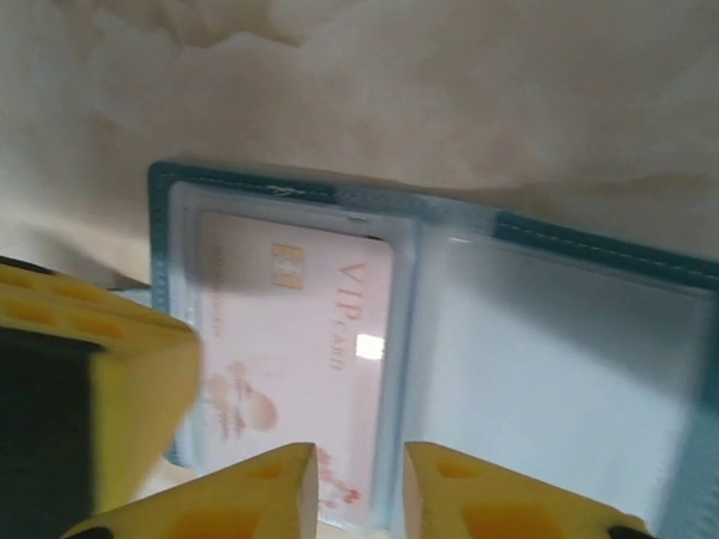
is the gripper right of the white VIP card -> yes
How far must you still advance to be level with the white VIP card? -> The white VIP card is 5.8 centimeters ahead.
